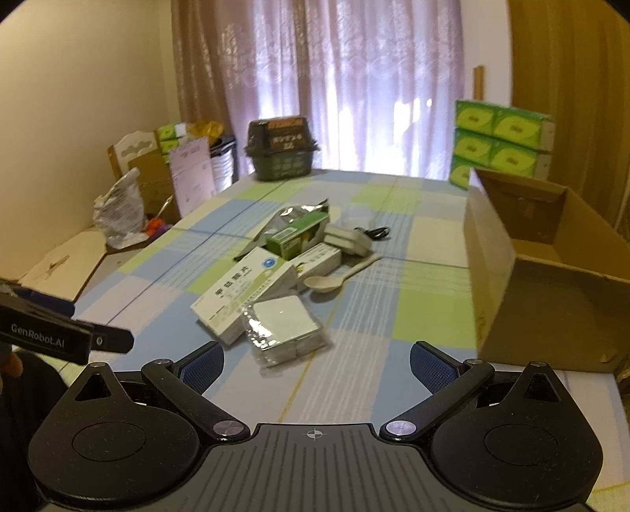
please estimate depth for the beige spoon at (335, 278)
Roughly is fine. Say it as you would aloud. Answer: Forty-one centimetres
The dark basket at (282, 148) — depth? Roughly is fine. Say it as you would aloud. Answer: Seventy-four centimetres
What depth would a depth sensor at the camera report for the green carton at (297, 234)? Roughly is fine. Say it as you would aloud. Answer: Forty-two centimetres
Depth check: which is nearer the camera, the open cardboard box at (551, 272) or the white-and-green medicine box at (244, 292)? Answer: The open cardboard box
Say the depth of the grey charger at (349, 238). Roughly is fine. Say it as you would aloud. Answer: Forty-two centimetres
